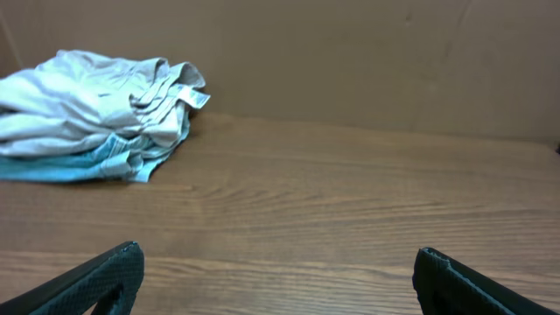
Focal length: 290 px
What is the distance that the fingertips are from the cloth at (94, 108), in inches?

14.8

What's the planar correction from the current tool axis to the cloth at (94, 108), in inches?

left: 9.6 / down: 1.2

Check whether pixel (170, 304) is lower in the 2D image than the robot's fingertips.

yes

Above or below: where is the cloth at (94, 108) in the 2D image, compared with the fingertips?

above

